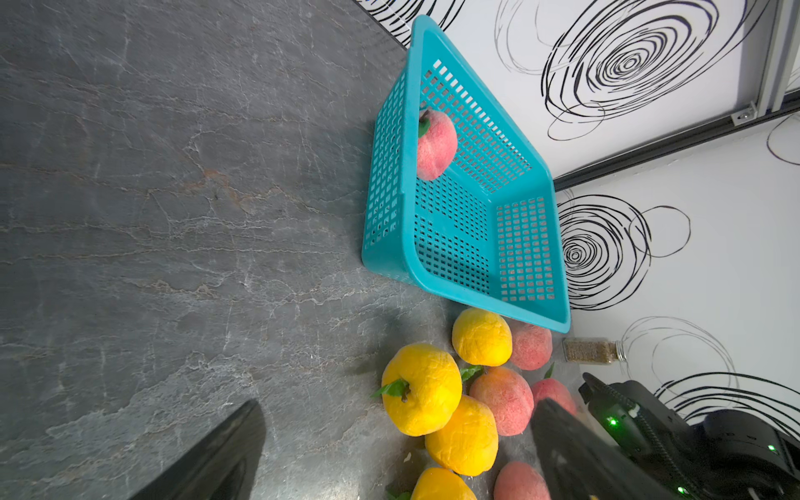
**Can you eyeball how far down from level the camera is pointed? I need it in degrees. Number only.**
44

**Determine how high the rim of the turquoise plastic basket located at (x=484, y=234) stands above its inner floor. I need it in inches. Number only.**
4.1

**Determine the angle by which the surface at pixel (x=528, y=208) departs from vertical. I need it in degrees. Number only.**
15

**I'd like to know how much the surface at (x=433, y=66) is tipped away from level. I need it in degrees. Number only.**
78

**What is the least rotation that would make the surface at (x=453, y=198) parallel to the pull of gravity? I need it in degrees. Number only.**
90

